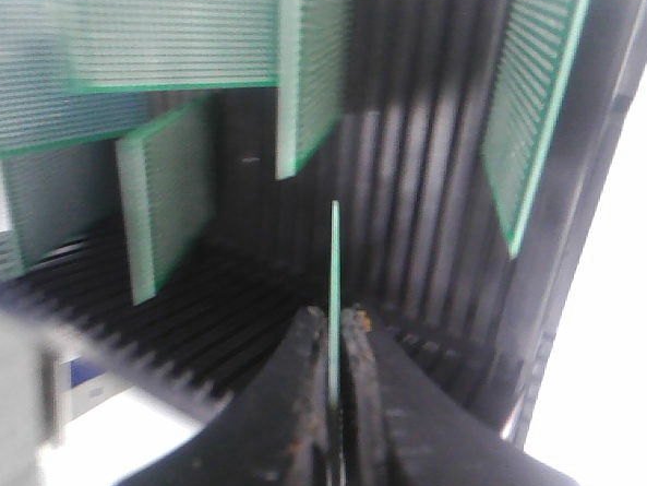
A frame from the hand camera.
1. Find the distance between the point at (217, 104) and the camera. (Unit: millimetres)
236 millimeters
2. distance from camera to the point at (154, 331) in millimetres?
213 millimeters
3. From where this photo was taken, how far away is the point at (291, 106) in millimetres?
135 millimeters
4. Tell me the distance from the viewpoint to the point at (266, 312). (Unit: millimetres)
236 millimeters
5. Depth to the point at (328, 234), please. (Unit: millimetres)
231 millimeters
